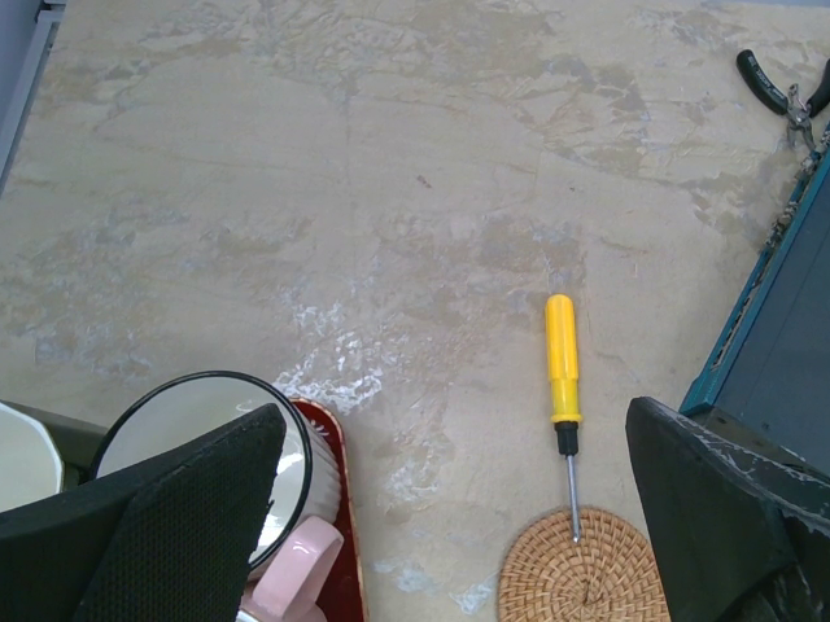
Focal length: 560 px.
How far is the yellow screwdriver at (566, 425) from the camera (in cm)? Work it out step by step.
Physical size: about 14.7 cm
Endpoints: (559, 294), (574, 541)
Size in the image = sqrt((574 - 559)^2 + (541 - 294)^2) = 247 px
Depth = focal length * physical size / size in the image = 560 * 14.7 / 247 = 33.3 cm
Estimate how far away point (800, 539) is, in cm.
6.9
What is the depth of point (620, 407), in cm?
34.7
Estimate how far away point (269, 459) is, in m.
0.135
